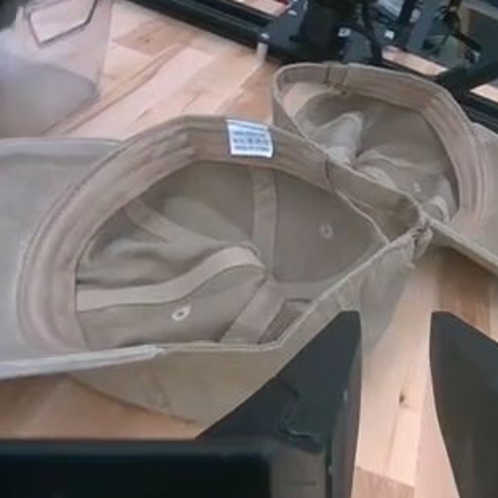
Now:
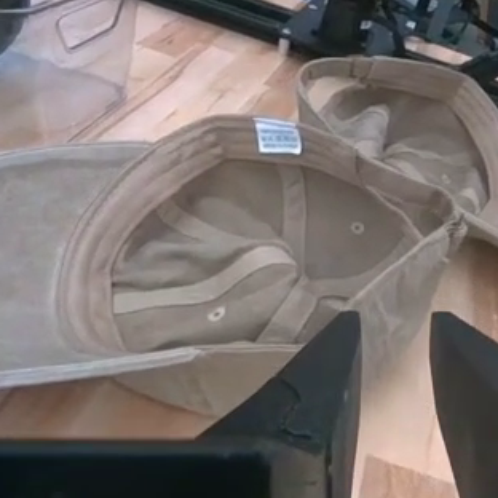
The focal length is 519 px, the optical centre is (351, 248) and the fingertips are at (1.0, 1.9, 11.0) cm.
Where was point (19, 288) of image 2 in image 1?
out of view
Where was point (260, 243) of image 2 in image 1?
[229, 244]
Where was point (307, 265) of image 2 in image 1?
[275, 268]
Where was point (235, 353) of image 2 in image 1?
[197, 352]
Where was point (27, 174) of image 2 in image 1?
out of view
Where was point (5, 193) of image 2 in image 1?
out of view
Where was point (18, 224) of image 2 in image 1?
out of view
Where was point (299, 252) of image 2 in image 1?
[267, 255]
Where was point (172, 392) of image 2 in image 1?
[131, 389]
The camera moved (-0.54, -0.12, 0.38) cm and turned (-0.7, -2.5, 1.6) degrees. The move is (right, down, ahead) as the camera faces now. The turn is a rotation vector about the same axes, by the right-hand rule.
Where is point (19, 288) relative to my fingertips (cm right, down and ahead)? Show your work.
Same point in image 1: out of view, so can't triangulate
Estimated depth ≈ 24.9 cm
Right of the camera ≈ -16.1 cm
Down from the camera ≈ 1.9 cm
From the fingertips = (right, down, depth) - fingertips = (-16.1, 1.9, 24.9) - (1.0, 1.9, 11.0) = (-17.1, 0.0, 13.9) cm
Between the fingers? no
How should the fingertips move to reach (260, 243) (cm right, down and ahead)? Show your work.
Same point in image 1: (229, 244)
Lens distortion: small
Without the rotation = (229, 244) rotated by (0.7, 2.5, -1.6) degrees = (253, 241)
Shift in x = 253 - 260 = -7 px, too small to triangulate
Estimated depth ≈ 31.9 cm
Right of the camera = (x - centre x) × depth / focal length = (260 - 351) × 31.9 / 519 = -5.6 cm
Down from the camera = (y - centre y) × depth / focal length = (243 - 248) × 31.9 / 519 = -0.3 cm
From the fingertips = (right, down, depth) - fingertips = (-5.6, -0.3, 31.9) - (1.0, 1.9, 11.0) = (-6.6, -2.2, 20.9) cm
Between the fingers? no
